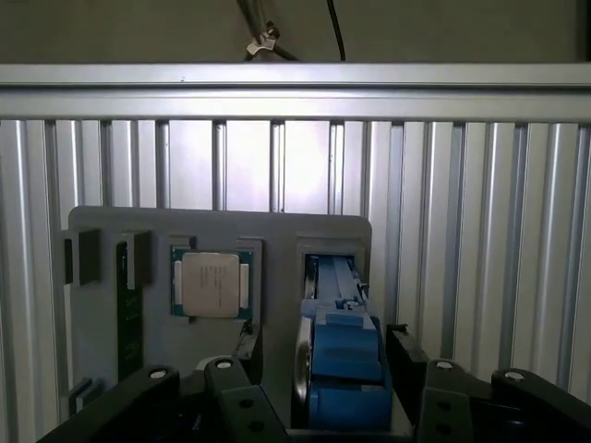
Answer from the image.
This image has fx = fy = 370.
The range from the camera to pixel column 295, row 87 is 25 centimeters.
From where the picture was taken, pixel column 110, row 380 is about 25 centimeters away.
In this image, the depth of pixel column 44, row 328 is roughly 26 centimeters.
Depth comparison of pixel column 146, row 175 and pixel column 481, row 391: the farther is pixel column 146, row 175.
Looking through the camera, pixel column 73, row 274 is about 23 centimeters away.
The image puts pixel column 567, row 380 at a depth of 25 centimeters.
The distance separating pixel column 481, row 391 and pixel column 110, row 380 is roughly 24 centimeters.
